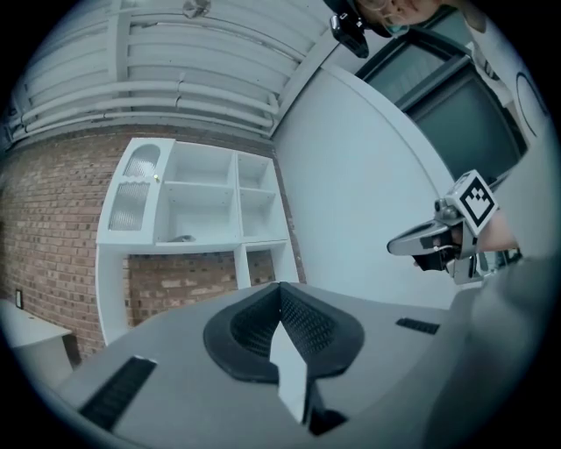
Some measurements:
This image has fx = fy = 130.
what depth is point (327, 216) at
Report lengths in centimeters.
That's 94.0 centimeters.
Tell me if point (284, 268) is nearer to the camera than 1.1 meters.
yes
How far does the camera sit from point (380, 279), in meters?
Its depth is about 0.604 meters.
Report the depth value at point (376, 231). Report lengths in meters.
About 0.650 meters.
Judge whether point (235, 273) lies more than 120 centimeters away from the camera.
no
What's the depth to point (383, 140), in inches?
It's roughly 22.7 inches from the lens.
